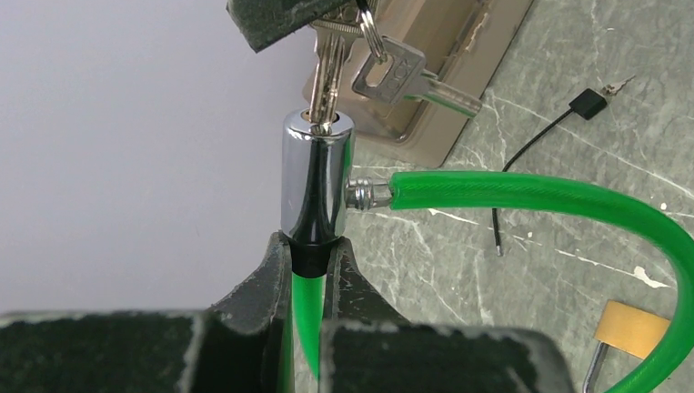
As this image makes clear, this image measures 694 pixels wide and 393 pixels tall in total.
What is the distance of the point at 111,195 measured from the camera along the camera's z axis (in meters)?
0.629

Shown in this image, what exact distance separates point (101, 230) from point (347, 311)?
0.686 m

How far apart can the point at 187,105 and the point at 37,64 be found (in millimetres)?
210

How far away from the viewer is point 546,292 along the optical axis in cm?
48.2

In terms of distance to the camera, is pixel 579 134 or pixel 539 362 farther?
pixel 579 134

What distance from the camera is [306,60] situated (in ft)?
2.519

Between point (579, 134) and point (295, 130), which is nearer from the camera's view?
point (295, 130)

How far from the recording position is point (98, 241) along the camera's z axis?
0.632 m

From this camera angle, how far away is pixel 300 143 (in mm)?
108

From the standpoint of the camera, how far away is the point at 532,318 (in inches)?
18.79

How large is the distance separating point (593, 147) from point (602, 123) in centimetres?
3.7

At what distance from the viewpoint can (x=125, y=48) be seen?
1.940 feet

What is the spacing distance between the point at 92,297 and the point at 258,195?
33.5cm

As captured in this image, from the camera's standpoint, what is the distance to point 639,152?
47.9 cm

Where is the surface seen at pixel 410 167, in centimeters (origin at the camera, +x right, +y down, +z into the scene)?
(11.6, -5.2, 72.7)

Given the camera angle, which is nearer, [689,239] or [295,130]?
[295,130]

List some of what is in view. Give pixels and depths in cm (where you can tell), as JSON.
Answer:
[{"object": "lock barrel", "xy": [316, 183], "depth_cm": 11.4}, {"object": "spare key", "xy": [400, 69], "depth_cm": 11.0}, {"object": "glossy green cable", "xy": [542, 194]}]

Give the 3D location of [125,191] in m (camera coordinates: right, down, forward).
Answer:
(-0.368, -0.008, 0.639)
